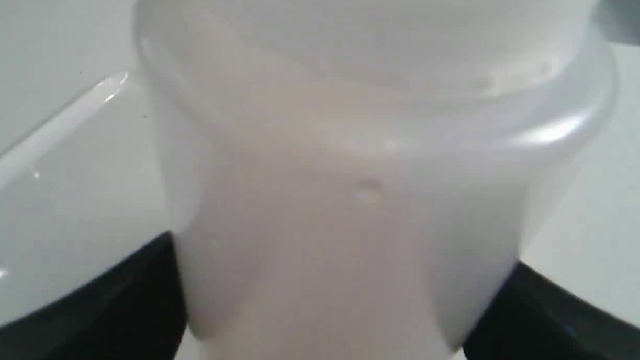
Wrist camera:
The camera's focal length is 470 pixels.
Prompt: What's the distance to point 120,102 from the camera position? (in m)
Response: 0.407 m.

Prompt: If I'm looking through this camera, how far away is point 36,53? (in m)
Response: 0.473 m.

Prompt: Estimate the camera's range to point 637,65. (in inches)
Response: 17.8 in.

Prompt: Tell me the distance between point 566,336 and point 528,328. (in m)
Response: 0.012 m.

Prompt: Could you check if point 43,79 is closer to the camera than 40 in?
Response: Yep.

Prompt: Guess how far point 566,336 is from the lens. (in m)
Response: 0.072 m.

